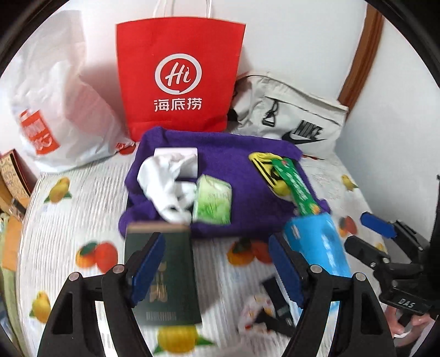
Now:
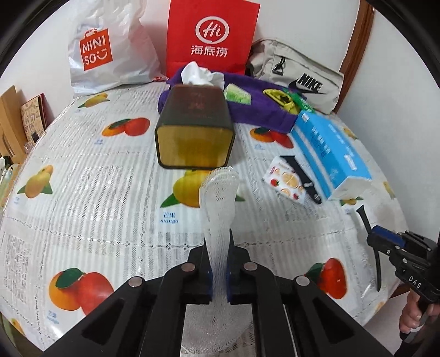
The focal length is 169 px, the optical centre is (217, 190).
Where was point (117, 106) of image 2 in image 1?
[81, 210]
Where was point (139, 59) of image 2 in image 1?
[90, 135]
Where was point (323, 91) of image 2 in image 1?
[323, 136]
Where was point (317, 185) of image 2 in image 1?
[293, 306]
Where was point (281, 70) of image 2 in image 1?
[273, 119]
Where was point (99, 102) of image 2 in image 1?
[63, 197]
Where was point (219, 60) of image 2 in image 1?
[191, 114]
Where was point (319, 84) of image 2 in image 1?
[319, 129]
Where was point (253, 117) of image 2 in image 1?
[232, 234]
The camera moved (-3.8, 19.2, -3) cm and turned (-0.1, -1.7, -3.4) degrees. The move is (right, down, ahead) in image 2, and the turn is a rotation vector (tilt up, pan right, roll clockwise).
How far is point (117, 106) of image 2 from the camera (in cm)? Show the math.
Same point in image 1: (81, 210)
Lens distortion: too large to triangulate
Depth ~ 26.6 cm
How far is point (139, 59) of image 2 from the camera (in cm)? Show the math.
Same point in image 1: (90, 135)
Lens distortion: too large to triangulate
Depth ~ 27.5 cm
